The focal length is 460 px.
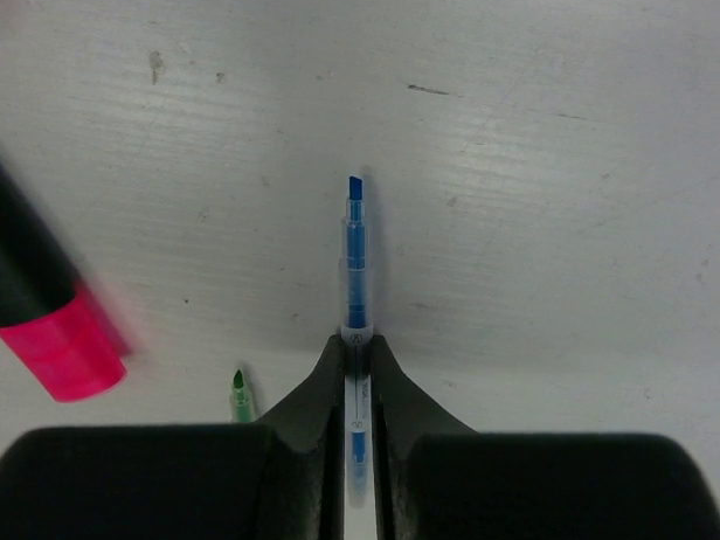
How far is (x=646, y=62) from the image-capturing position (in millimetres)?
103

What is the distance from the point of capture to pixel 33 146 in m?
0.117

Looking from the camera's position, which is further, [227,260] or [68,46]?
[227,260]

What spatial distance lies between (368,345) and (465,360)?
0.114 ft

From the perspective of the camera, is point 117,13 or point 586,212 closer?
point 117,13

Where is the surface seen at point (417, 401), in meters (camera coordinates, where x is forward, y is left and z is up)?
(0.092, -0.012, -0.027)

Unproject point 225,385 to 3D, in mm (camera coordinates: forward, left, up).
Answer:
(163, 48, -41)

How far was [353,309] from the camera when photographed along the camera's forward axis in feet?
0.453

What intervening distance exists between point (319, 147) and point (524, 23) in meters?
0.054

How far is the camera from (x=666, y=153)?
4.51 inches

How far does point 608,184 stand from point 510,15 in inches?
1.98

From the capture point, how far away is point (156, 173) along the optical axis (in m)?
0.120

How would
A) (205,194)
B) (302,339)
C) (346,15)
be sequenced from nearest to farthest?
(346,15) → (205,194) → (302,339)

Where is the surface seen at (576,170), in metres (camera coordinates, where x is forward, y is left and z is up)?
(0.117, -0.056, 0.026)

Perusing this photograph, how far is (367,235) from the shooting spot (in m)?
0.128

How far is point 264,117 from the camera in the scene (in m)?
0.112

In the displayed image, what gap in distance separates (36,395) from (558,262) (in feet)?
0.614

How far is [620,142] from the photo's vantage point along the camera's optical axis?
0.371 ft

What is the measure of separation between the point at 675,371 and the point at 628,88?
10.2 cm

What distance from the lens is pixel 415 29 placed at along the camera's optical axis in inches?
3.98

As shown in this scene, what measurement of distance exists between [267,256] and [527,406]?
0.108m

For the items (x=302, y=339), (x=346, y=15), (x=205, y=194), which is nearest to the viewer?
(x=346, y=15)
